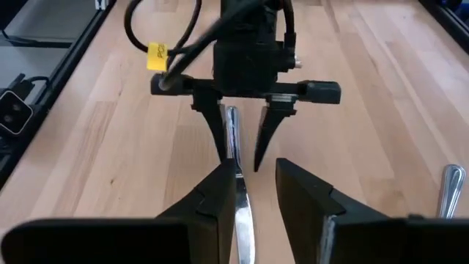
Operator: Scanning the photo from top to bottom, which of the thin metal utensil at (453, 171) or the silver table knife at (243, 215) would you reach first?
Robot: the thin metal utensil
Operator: If a scanner read this picture from top to bottom, which of the silver table knife at (243, 215) or the thin metal utensil at (453, 171) would get scanned first?
Robot: the thin metal utensil
Operator: From the camera's view, which side of the silver table knife at (243, 215) faces away from the thin metal utensil at (453, 171), left or right, so a sideways reach there won't hit the thin metal utensil at (453, 171)?
Robot: left
Operator: If a tape measure were stretched from the thin metal utensil at (453, 171) to the silver table knife at (243, 215), which way would it unroll in the image, right or left?
Robot: left
